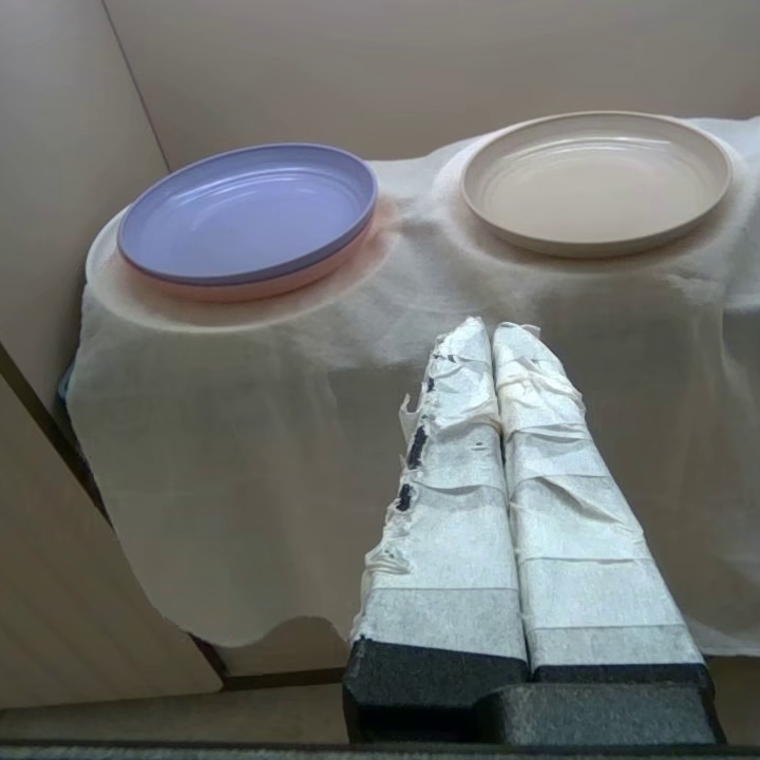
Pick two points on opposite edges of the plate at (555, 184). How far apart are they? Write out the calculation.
Real size: about 20.0 cm
Edges: (461, 184), (729, 184)
Size in the image = 729 - 461 = 268 px
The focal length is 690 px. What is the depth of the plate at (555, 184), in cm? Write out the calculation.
Depth = focal length * real size / size in the image = 690 * 20.0 / 268 = 51.5 cm
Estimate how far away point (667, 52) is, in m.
0.672
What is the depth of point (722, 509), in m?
0.492
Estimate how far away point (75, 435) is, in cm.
48.2
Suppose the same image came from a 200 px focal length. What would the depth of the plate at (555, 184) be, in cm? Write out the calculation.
Depth = focal length * real size / size in the image = 200 * 20.0 / 268 = 14.9 cm
